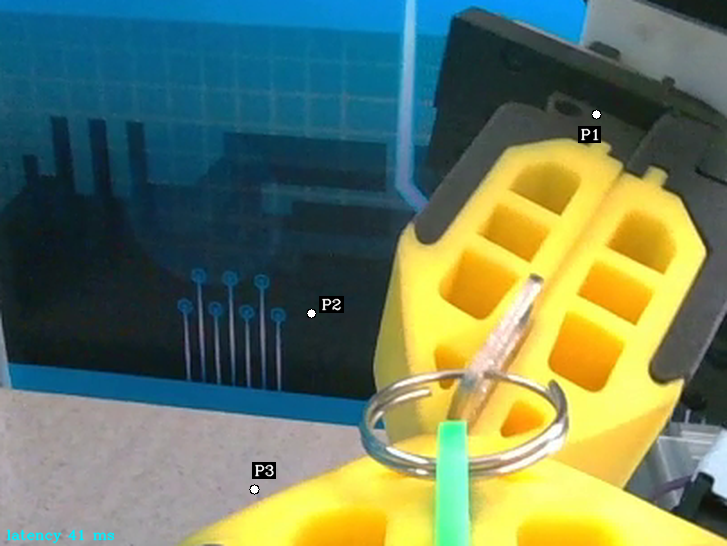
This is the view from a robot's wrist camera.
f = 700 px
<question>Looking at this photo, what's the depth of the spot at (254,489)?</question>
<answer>Approximately 26.4 inches.</answer>
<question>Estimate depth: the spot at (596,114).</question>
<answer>5.2 inches or so.</answer>
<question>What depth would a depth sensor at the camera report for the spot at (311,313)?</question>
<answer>Around 31.6 inches.</answer>
